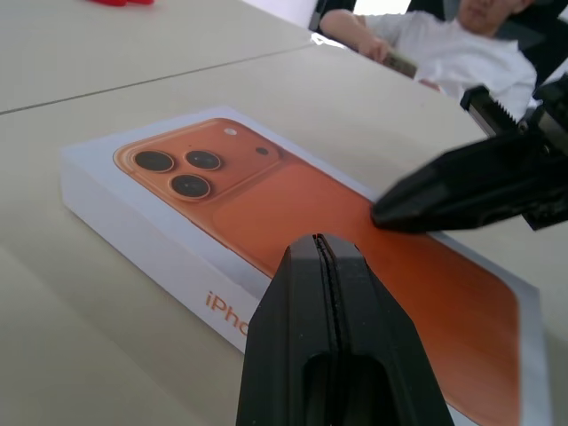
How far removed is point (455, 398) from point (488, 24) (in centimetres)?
108.6

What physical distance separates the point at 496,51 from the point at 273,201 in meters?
1.04

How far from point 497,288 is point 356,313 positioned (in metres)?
0.12

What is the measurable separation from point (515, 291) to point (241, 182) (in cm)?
12.8

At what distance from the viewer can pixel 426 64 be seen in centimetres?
95.1

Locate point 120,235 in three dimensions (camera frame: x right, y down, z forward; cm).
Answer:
(-6.4, 0.8, 13.6)

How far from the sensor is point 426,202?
0.14m

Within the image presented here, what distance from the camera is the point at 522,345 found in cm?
12.9

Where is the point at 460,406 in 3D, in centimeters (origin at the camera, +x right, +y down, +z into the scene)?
(5.3, 5.7, 10.3)

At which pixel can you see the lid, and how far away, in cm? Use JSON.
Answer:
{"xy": [293, 190], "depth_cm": 15.6}

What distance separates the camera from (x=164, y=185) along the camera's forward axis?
0.13 metres

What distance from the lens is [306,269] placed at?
74 millimetres

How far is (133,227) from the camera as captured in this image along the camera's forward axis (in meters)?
0.13

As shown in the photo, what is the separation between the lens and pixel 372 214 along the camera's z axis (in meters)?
0.15

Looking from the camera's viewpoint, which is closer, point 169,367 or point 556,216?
point 169,367

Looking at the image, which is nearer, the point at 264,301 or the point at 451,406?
the point at 264,301

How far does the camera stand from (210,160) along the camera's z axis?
6.12 inches

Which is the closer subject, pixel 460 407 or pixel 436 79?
pixel 460 407
